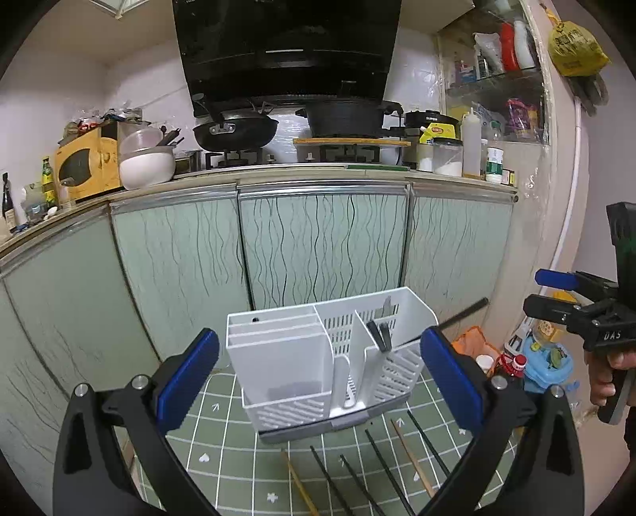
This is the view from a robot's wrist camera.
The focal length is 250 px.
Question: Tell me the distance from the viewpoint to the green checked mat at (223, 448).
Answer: 10.2 inches.

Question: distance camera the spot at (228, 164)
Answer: About 31.6 inches.

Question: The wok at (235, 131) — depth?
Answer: Roughly 26.5 inches.

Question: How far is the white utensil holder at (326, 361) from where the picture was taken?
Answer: Somewhere near 9.7 inches.

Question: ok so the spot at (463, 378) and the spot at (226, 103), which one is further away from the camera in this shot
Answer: The more distant is the spot at (226, 103).

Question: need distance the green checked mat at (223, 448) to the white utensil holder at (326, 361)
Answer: That's roughly 8.6 inches.

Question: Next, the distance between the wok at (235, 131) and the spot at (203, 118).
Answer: They're about 19.5 inches apart.

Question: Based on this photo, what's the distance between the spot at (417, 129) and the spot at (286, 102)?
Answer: Close to 23.5 inches.

